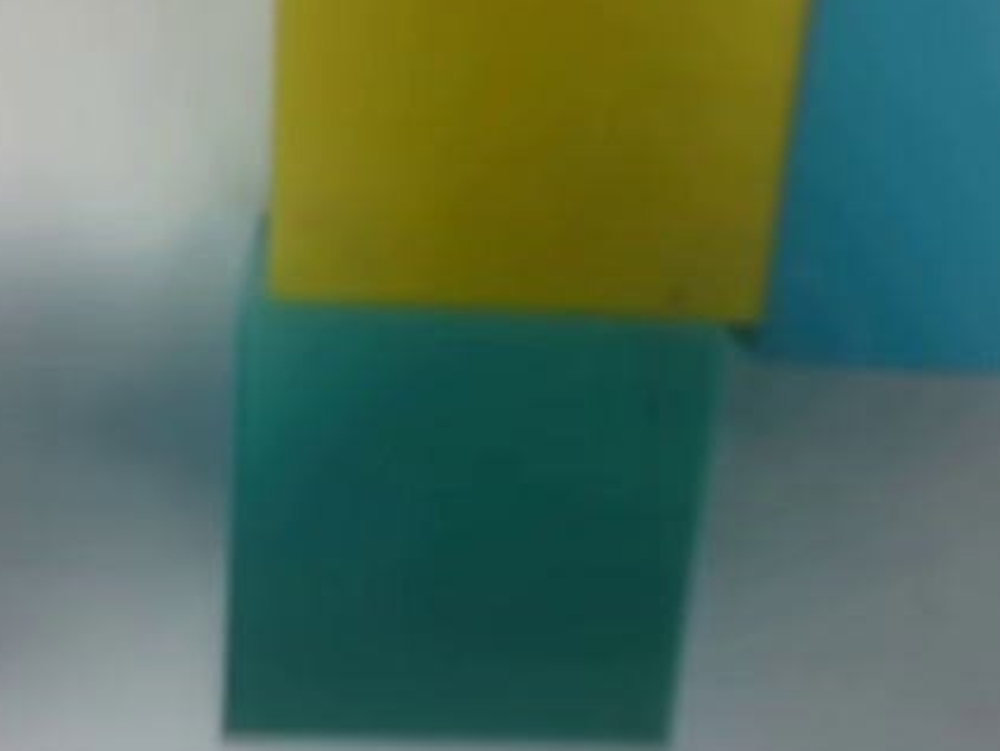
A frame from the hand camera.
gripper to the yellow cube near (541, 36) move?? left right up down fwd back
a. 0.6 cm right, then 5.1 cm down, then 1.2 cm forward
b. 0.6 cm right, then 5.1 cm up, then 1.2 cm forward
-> b
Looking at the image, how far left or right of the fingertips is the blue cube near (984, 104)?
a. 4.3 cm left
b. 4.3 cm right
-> b
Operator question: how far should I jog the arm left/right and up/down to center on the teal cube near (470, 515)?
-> 0.0 cm right, then 1.1 cm up
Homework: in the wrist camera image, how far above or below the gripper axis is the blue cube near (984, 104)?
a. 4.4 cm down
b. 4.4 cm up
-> b
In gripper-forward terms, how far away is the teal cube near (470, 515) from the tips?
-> 0.8 cm
